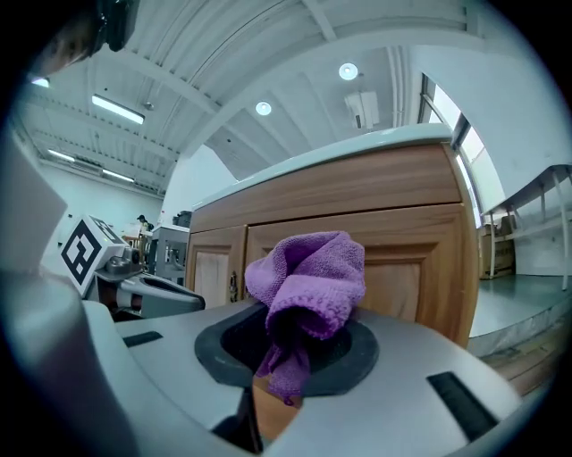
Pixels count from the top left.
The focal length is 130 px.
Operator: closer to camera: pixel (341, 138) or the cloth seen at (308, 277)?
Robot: the cloth seen at (308, 277)
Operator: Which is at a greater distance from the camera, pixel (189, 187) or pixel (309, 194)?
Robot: pixel (189, 187)
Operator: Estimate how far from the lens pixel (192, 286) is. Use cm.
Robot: 30.7 cm
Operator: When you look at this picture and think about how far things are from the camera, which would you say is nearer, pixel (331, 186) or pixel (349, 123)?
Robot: pixel (331, 186)
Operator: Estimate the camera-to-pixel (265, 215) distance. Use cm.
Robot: 19.6 cm
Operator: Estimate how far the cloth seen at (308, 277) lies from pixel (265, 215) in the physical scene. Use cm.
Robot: 13.4 cm
